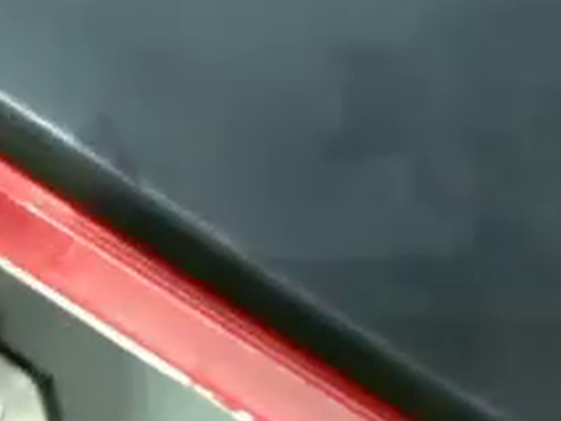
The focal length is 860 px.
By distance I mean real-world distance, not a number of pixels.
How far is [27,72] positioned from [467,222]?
0.10 meters

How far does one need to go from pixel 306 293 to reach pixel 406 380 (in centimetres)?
2.7

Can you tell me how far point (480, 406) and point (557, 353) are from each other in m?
0.02

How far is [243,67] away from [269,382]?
66 mm

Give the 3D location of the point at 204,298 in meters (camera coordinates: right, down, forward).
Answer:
(-0.016, 0.018, 0.178)

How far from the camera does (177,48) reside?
179mm

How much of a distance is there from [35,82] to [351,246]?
0.240 feet

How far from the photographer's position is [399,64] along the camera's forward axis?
0.613 feet

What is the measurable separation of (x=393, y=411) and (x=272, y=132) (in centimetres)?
6.3

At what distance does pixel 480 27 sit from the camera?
19.1cm

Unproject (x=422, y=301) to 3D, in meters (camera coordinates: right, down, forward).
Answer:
(0.029, 0.019, 0.182)

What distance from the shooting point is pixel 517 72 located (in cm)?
19.1

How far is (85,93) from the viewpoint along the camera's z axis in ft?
0.57

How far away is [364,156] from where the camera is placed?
18.3cm

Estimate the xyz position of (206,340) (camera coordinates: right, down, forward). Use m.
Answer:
(-0.016, 0.027, 0.179)

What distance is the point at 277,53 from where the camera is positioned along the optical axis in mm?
183

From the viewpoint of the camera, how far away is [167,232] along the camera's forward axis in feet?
0.58

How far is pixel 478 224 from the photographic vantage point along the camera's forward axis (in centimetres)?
18.6
